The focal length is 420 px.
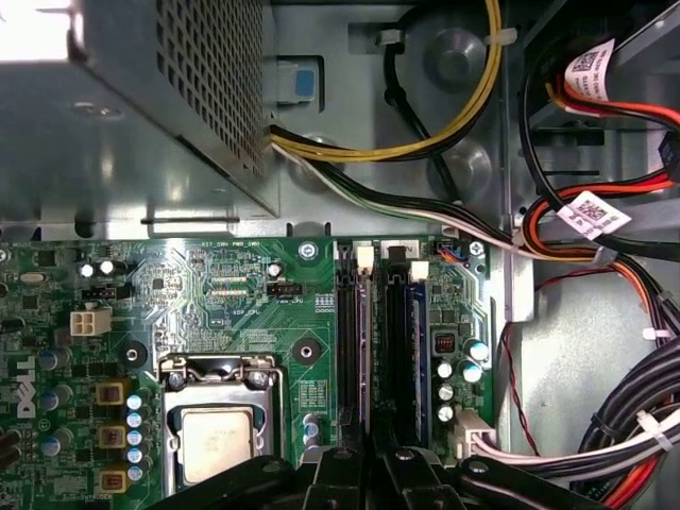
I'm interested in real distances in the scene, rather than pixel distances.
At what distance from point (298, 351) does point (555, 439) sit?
5.07 inches

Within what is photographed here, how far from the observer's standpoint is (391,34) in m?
0.187

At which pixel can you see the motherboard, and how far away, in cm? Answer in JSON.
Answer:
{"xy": [213, 277], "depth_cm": 18.1}

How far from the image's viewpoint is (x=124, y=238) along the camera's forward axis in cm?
18.5

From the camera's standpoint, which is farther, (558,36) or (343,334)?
(343,334)

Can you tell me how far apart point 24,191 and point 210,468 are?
0.126m

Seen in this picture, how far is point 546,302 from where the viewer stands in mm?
197

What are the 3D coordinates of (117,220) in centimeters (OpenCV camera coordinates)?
(-9.8, -1.8, 18.5)

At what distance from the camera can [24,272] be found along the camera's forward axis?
0.591 feet

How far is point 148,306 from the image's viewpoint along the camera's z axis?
18.0 cm

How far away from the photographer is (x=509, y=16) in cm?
18.8

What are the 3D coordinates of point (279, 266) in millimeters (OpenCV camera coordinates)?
(-25, 2, 180)

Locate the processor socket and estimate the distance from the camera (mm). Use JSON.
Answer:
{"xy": [217, 425], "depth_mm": 174}

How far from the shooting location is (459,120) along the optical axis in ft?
0.483

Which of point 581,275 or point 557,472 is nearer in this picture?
point 557,472

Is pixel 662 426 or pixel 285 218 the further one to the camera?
pixel 285 218

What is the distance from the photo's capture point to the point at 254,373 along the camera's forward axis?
0.178 m

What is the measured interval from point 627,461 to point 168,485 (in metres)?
0.169

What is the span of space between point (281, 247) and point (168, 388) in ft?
0.249
